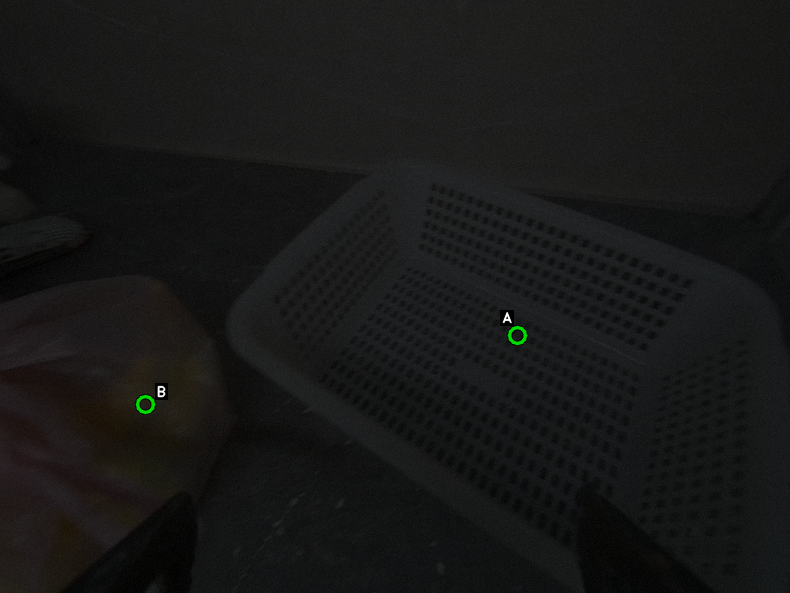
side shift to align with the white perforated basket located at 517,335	12 cm right
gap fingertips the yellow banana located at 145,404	24 cm
